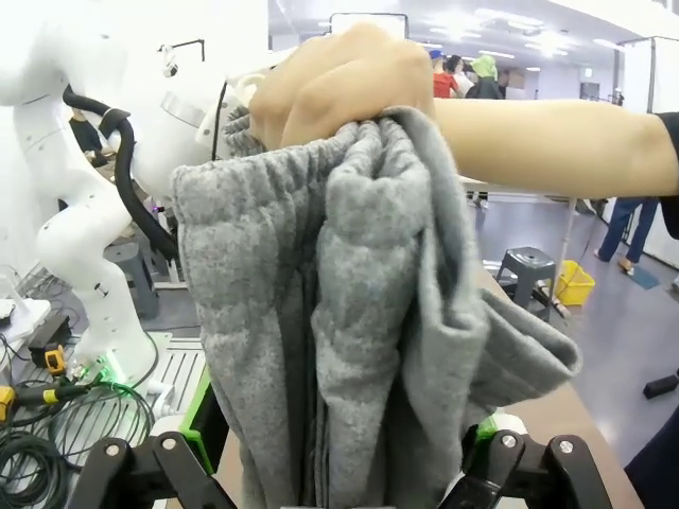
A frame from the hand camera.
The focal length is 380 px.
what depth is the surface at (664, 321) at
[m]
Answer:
1.99 m.
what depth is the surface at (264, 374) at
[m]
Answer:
0.10 m.
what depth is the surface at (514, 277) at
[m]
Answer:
2.18 m.
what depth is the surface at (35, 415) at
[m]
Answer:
0.58 m.
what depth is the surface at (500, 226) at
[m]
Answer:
3.50 m.
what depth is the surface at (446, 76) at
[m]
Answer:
3.55 m.
